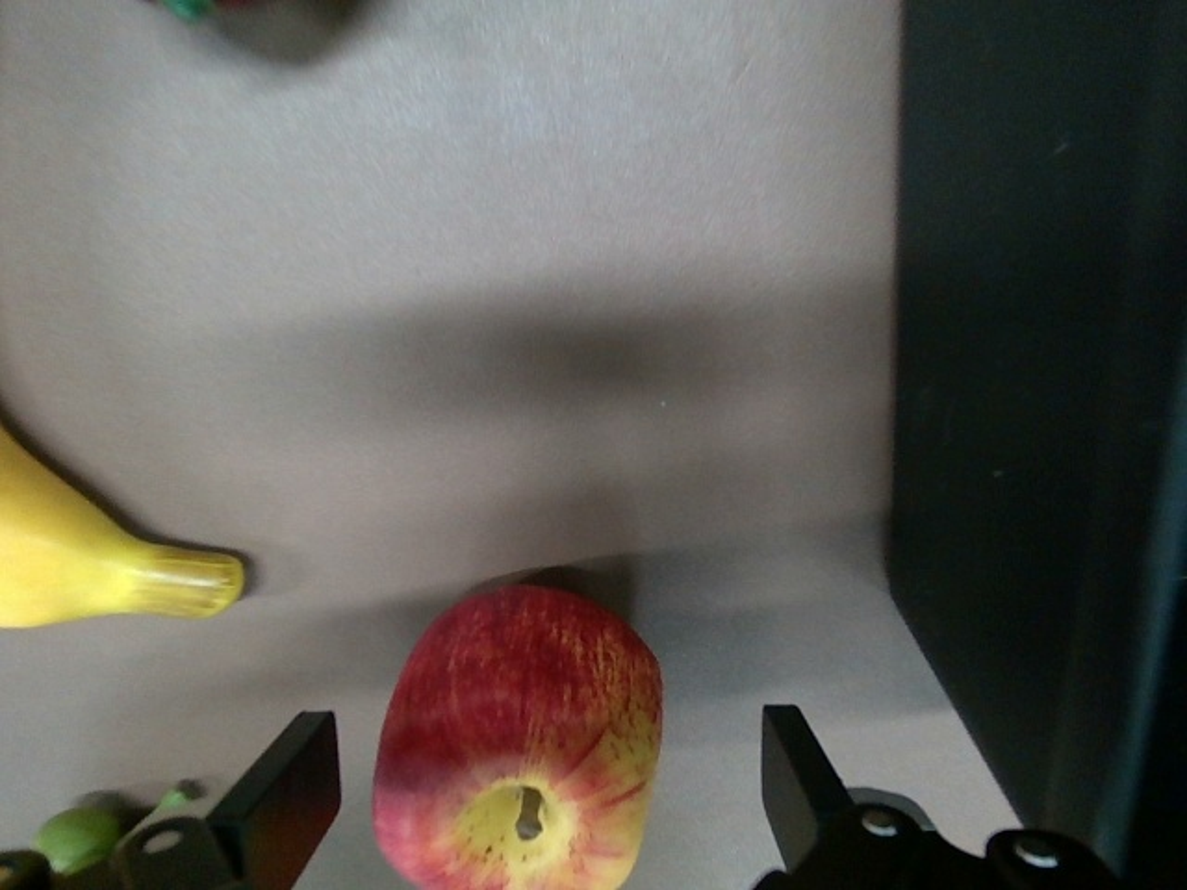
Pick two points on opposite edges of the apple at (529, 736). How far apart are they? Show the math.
Real span ≈ 6.2 cm
Opposite edges: (381, 736), (661, 736)
Apparent span = 661 - 381 = 280 px
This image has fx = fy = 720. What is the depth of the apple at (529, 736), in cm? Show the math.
Depth = focal length * real span / apparent span = 720 * 6.2 / 280 = 15.9 cm
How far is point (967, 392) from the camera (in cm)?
14.7
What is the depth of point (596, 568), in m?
0.201
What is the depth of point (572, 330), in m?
0.178
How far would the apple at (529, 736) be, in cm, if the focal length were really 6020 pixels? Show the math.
Depth = focal length * real span / apparent span = 6020 * 6.2 / 280 = 133.3 cm
